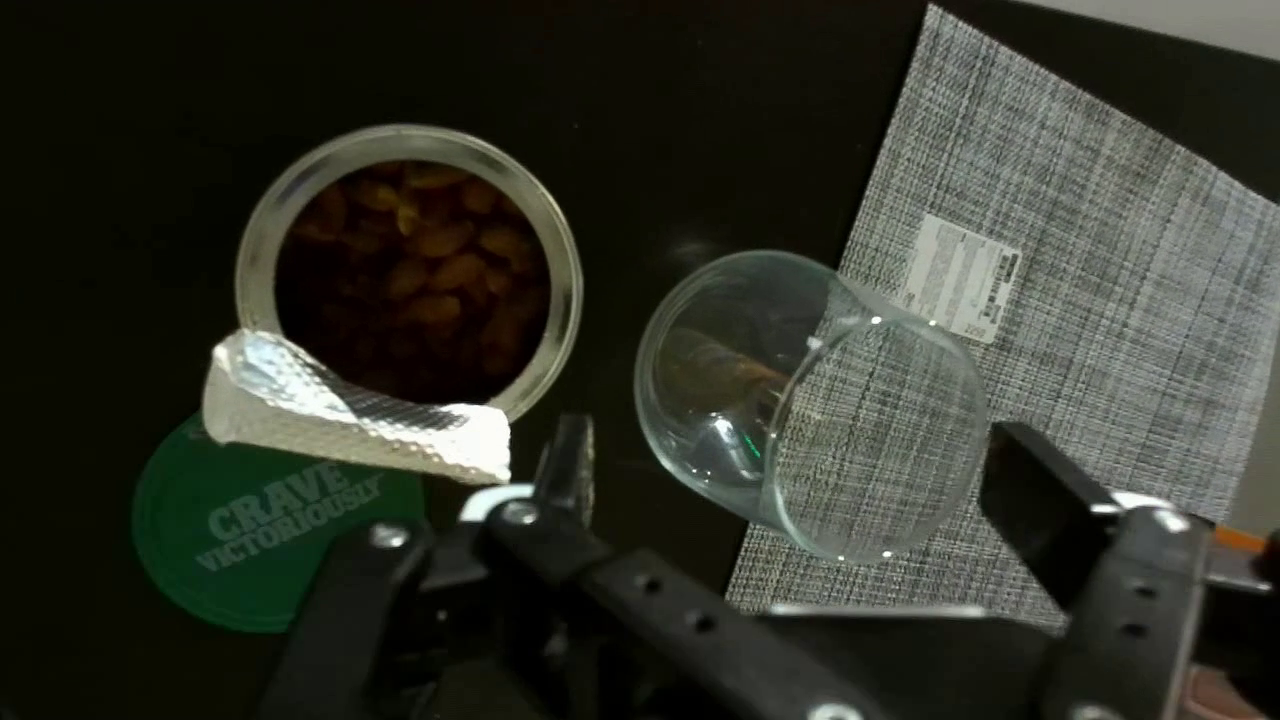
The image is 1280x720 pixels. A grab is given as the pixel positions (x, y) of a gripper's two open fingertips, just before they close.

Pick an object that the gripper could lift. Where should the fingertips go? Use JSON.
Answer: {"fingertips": [[765, 536], [861, 276]]}

